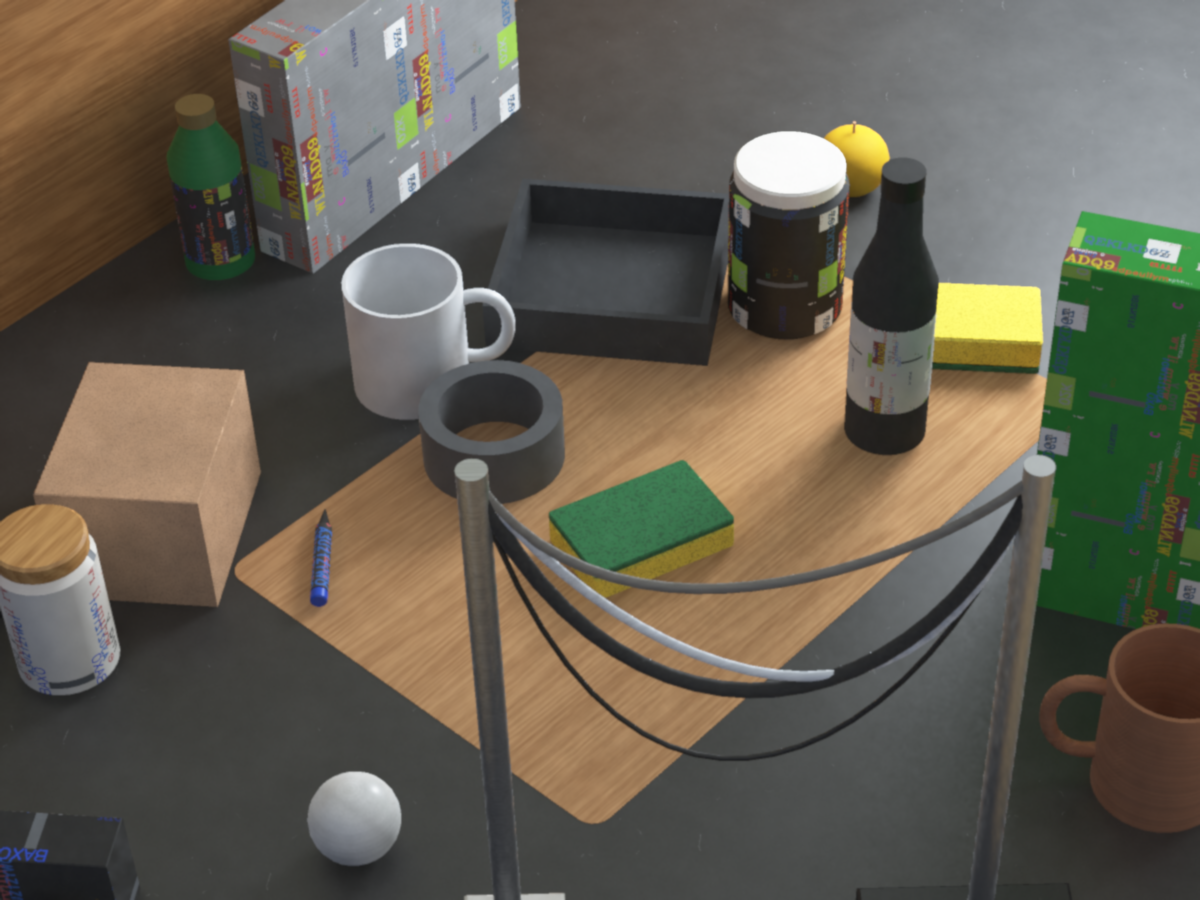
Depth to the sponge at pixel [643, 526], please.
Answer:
5.3 feet.
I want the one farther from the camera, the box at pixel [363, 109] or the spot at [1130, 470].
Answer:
The box at pixel [363, 109].
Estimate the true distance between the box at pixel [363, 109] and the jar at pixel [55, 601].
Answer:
1.8 feet.
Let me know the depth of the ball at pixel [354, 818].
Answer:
4.6 feet.
